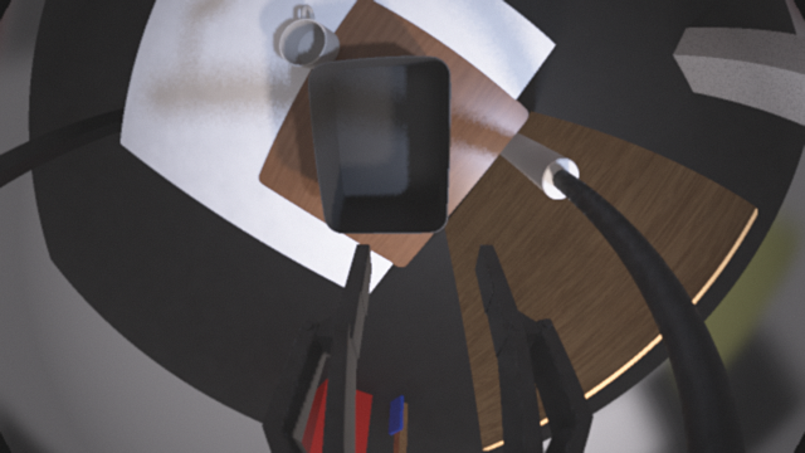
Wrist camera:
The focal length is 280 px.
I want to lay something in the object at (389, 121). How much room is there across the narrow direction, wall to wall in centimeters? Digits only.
19
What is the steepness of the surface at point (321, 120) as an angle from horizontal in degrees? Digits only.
90
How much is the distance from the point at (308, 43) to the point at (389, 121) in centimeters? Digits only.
22
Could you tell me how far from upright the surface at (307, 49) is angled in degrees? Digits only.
90
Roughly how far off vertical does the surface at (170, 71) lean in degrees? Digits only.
90
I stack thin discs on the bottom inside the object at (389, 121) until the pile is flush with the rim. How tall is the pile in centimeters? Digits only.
13
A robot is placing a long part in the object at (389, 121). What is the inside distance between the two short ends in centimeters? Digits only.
26
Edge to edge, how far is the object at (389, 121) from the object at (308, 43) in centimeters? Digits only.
2
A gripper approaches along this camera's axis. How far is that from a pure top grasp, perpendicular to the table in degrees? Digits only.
28
